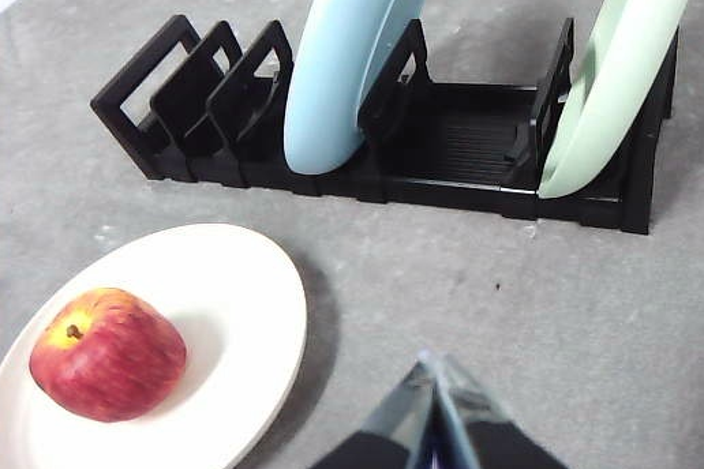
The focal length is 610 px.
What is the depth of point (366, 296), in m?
0.392
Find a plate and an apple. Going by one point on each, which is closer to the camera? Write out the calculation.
Plate: at (221, 299), depth ≈ 41.1 cm
Apple: at (108, 353), depth ≈ 32.2 cm
Depths: 32.2 < 41.1
Answer: apple
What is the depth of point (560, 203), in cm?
38.3
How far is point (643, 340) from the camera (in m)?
0.331
